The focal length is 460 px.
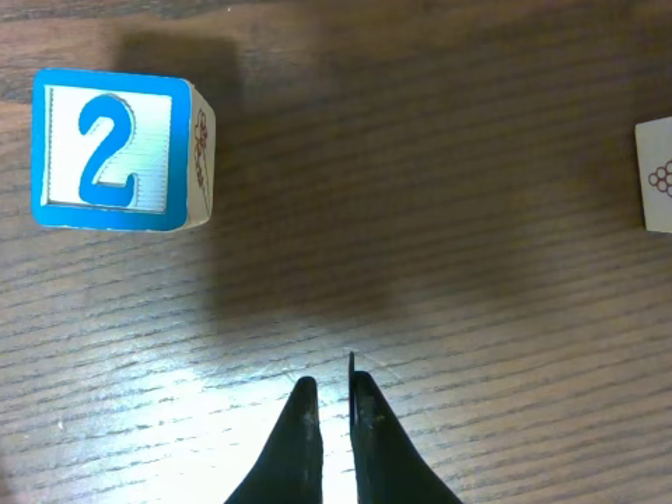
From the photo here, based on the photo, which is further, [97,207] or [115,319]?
[115,319]

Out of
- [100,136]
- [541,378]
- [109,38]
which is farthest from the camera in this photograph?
[541,378]

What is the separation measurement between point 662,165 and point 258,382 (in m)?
0.121

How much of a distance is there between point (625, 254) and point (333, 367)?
0.089 m

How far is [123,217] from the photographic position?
8.7cm

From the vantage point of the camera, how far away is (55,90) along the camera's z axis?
0.083 meters

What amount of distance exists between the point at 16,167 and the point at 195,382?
0.072m

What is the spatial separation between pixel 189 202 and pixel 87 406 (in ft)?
0.231

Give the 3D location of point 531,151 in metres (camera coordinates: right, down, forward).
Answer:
(0.053, -0.027, 0.125)

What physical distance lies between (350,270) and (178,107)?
6.0 centimetres

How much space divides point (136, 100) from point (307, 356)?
7.6 cm

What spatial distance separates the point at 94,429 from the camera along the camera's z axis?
0.120 m

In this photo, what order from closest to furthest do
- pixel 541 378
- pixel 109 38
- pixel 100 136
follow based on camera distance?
pixel 100 136, pixel 109 38, pixel 541 378

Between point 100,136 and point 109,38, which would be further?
point 109,38

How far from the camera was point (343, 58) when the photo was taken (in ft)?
0.384

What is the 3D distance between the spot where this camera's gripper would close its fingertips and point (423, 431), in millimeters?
47

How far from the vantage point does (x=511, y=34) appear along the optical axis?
121 millimetres

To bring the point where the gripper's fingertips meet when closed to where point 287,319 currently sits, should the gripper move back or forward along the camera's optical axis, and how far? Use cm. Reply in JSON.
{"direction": "forward", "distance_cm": 2.7}

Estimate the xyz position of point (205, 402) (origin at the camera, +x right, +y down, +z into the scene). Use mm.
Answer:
(-36, 41, 122)

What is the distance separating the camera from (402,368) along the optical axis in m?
0.127

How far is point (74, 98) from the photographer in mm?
84

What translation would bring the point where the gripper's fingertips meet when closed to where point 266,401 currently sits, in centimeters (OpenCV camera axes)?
(-1.6, 0.6, 2.9)

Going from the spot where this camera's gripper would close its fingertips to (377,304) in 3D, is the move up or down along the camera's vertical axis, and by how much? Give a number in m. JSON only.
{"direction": "up", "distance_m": 0.020}

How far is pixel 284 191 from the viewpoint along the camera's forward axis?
0.390 feet

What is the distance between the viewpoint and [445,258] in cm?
12.5

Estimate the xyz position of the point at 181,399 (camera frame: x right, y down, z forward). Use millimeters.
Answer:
(-42, 40, 121)

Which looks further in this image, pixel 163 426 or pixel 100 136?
pixel 163 426
